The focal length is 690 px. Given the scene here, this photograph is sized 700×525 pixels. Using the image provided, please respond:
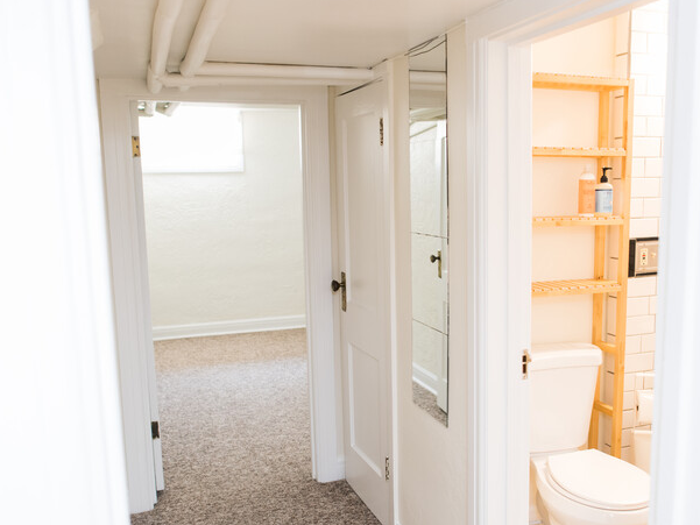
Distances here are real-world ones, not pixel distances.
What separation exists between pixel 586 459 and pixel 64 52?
2484 mm

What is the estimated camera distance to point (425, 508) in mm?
2650

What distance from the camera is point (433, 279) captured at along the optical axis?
2.48 metres

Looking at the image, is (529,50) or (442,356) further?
(442,356)

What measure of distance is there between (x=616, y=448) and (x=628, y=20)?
182 centimetres

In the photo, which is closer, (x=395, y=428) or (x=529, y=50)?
(x=529, y=50)

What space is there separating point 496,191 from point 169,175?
17.7 feet

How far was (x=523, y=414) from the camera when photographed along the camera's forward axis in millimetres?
2130

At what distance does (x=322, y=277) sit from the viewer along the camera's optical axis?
11.8ft

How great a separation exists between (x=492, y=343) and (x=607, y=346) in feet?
3.46

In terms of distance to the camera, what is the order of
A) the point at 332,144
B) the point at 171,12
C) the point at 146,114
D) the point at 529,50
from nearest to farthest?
1. the point at 171,12
2. the point at 529,50
3. the point at 332,144
4. the point at 146,114

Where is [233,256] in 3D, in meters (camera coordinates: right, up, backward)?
(-1.18, 0.05, -7.20)

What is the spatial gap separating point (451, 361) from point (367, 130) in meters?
1.20

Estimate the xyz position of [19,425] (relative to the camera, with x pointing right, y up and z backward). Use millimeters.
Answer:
(-287, -143, -628)

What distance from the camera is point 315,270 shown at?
3.59 meters

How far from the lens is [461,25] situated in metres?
2.17

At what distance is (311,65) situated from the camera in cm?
301

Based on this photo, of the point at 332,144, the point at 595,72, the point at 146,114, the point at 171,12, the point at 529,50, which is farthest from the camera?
the point at 146,114

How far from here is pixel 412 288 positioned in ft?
8.87

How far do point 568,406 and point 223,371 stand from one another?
377cm

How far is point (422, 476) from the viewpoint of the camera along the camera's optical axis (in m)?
2.68

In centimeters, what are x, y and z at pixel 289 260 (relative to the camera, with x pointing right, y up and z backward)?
(-63, 2, -738)

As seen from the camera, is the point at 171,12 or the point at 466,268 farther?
the point at 466,268
